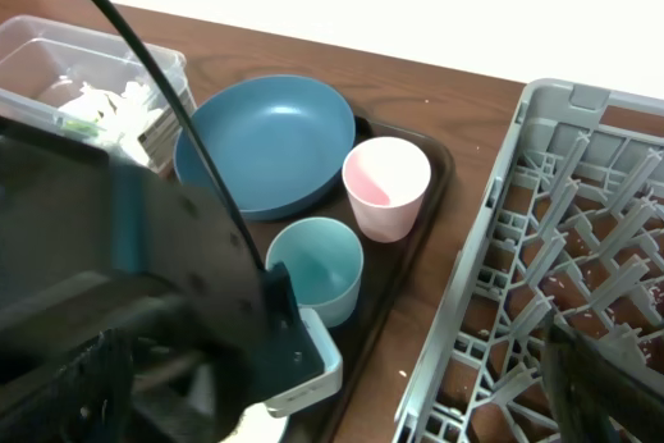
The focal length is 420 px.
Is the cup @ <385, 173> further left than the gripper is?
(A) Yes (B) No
(B)
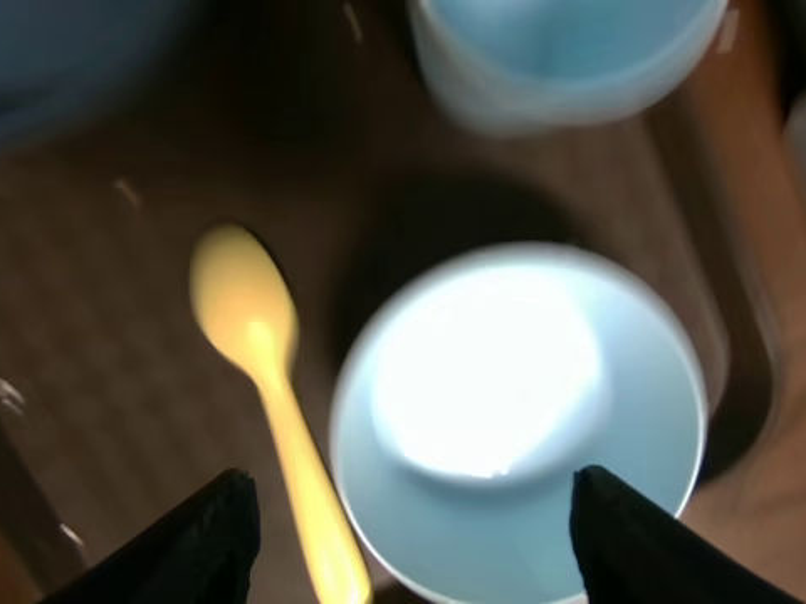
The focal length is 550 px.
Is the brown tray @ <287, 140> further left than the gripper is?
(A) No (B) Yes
(B)
